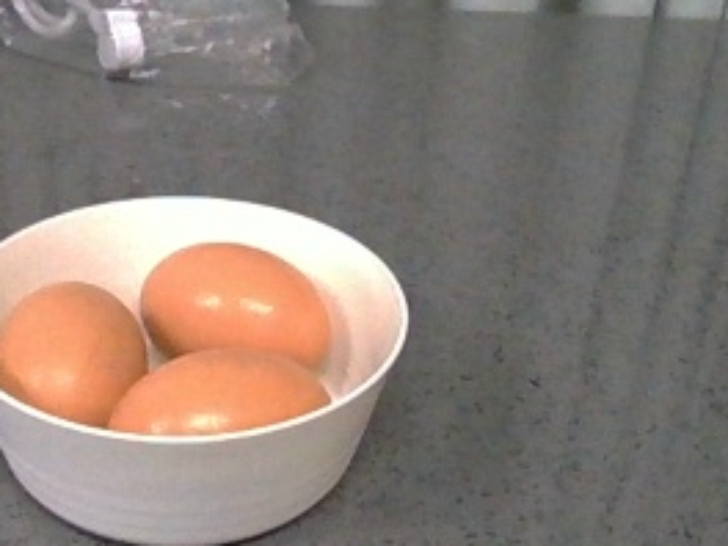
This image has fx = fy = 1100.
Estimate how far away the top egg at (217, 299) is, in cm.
31.5
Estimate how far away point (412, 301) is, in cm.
38.0
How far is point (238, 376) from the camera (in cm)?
26.1
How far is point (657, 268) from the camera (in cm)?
40.3
